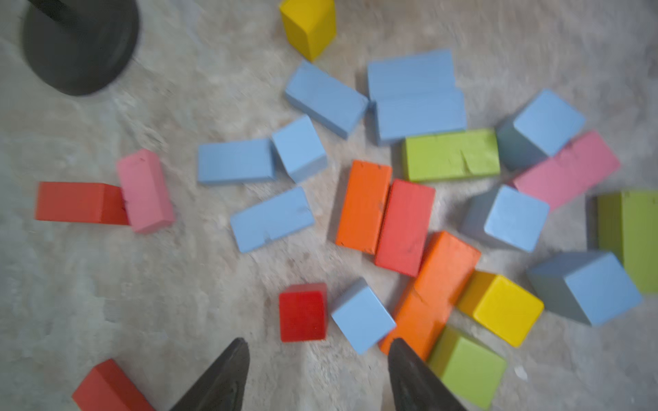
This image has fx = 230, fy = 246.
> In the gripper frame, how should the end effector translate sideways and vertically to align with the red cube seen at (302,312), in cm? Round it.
Left by 1 cm, then down by 3 cm.
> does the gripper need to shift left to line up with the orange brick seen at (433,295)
No.
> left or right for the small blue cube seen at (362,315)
Right.
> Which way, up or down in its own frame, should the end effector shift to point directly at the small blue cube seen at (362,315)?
Down.
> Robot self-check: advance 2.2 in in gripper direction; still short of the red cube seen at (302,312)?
No.
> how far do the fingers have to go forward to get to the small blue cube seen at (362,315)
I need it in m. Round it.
Approx. 0.04 m.
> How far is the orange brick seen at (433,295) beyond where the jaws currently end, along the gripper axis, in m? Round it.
Approx. 0.05 m.
